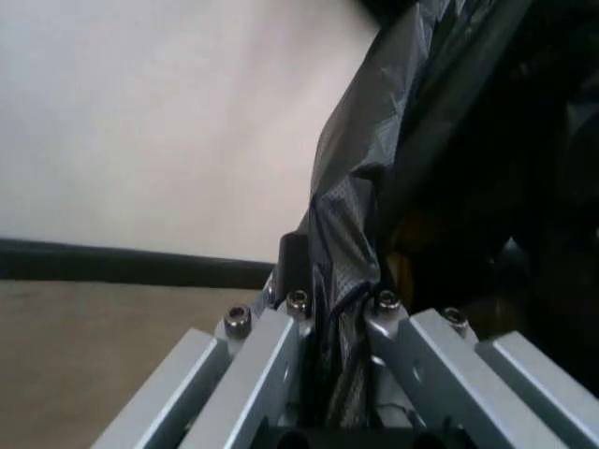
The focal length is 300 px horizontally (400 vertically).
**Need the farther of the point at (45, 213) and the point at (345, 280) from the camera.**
the point at (45, 213)

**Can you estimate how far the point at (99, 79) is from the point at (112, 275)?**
21.7 centimetres

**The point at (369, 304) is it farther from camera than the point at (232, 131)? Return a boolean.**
false

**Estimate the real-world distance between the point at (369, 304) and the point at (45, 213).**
39.1 centimetres

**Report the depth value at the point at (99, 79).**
28.2 centimetres

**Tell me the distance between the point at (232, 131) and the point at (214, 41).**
8.3 centimetres

